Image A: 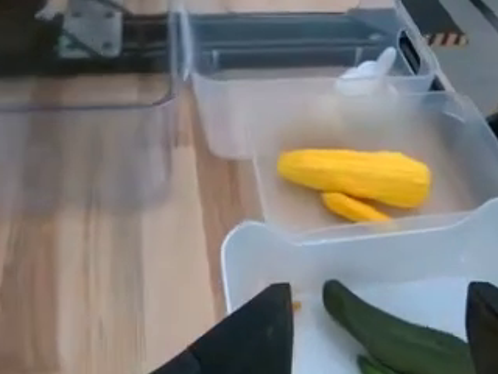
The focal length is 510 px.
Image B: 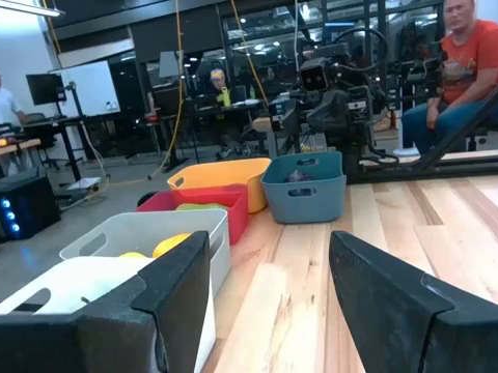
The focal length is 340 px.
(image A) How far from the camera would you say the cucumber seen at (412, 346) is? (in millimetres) 281
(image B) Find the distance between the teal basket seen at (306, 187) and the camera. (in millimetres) 548
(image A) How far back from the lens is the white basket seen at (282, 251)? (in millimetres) 305
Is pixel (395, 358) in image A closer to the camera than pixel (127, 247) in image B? yep
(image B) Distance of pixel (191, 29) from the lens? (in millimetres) 3763
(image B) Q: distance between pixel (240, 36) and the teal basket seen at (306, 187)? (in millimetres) 3564
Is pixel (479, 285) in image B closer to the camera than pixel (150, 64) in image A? yep
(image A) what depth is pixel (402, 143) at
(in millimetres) 434
